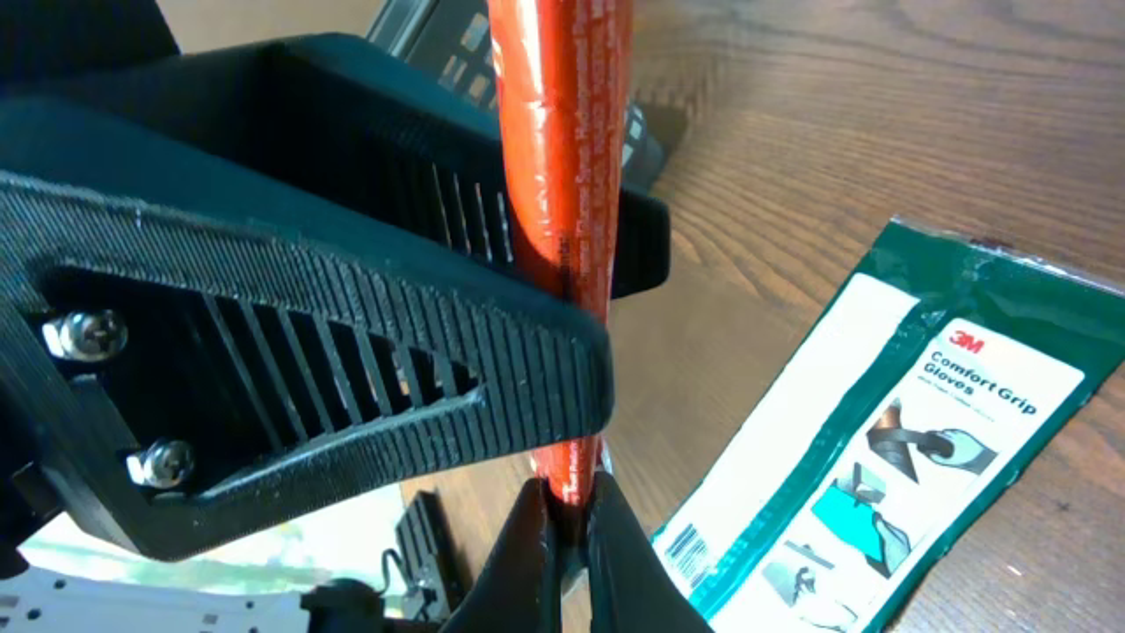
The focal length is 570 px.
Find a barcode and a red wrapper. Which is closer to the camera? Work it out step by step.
Barcode: pixel (689, 556), depth ≈ 36.9 cm
Red wrapper: pixel (559, 37), depth ≈ 5.1 cm
Comparison: 5.1 < 36.9
Answer: red wrapper
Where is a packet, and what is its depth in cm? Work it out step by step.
Pixel: (962, 345)
Opposite edges: (788, 363), (983, 510)
Apparent size = √((983 - 788)² + (510 - 363)²) = 244 px
Real size ≈ 13.1 cm
Distance from the camera = focal length · real size / apparent size = 570 · 13.1 / 244 = 30.6 cm
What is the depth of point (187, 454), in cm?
8.2
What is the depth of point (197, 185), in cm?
6.2
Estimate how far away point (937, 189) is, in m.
0.353
